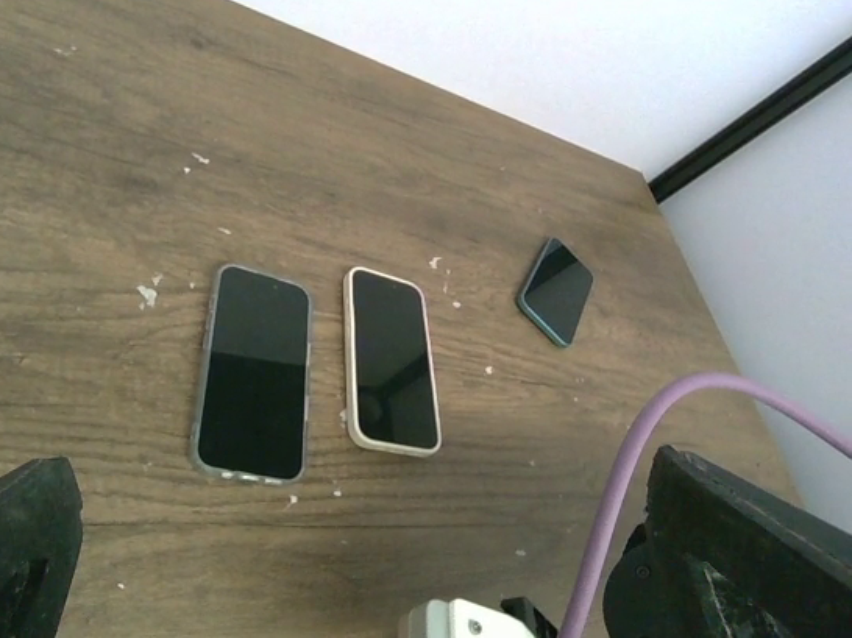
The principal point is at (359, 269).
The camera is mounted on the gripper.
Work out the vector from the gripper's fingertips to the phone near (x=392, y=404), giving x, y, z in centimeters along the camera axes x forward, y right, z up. (35.7, 2.4, -6.5)
